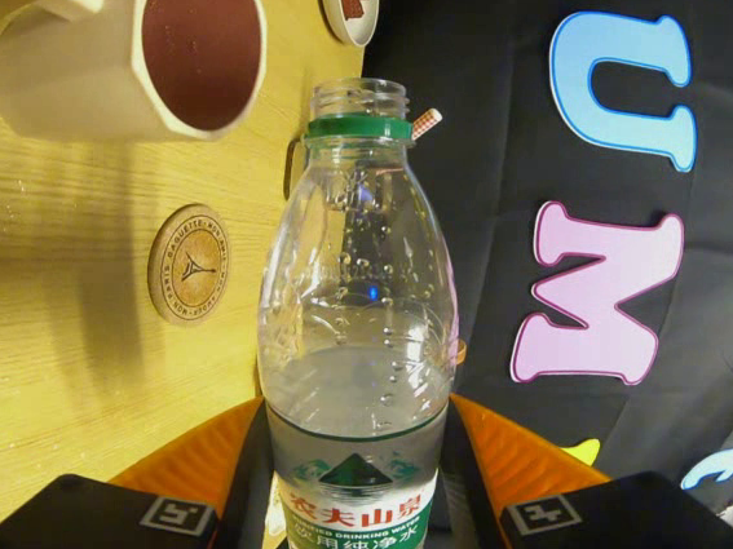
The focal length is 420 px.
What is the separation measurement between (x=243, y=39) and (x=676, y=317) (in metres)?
0.79

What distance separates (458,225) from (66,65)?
0.61 m

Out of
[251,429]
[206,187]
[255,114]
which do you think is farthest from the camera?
[255,114]

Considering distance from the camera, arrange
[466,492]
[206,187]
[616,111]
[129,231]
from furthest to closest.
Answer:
1. [616,111]
2. [206,187]
3. [129,231]
4. [466,492]

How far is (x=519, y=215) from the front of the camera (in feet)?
2.07

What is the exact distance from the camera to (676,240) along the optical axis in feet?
1.91

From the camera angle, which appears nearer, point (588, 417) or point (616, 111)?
point (616, 111)

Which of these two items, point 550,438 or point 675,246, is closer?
point 675,246

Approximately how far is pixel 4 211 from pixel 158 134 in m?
0.10

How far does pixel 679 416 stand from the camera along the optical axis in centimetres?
65.0

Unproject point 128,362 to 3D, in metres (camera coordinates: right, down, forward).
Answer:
(-0.145, 0.066, 0.227)

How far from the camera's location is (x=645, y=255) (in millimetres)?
599

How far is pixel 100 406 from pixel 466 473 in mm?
209

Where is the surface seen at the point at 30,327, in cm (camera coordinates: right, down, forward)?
(-16.2, 3.6, 15.7)

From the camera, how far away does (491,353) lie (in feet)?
2.27

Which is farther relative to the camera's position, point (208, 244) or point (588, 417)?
point (588, 417)

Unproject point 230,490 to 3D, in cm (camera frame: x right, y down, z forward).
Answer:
(-3.3, 6.3, 9.0)

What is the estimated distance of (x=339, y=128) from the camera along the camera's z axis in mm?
100

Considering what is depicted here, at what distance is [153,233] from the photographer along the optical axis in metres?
0.24

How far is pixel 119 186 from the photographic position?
8.25 inches

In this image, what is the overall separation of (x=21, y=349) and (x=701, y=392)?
1000mm

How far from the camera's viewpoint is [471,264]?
66.4 cm

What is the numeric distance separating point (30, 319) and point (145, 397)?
109 mm
